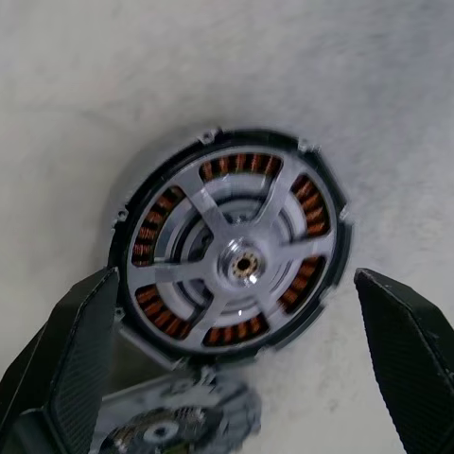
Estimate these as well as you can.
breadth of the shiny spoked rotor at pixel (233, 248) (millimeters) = 77
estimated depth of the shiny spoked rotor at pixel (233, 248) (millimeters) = 123
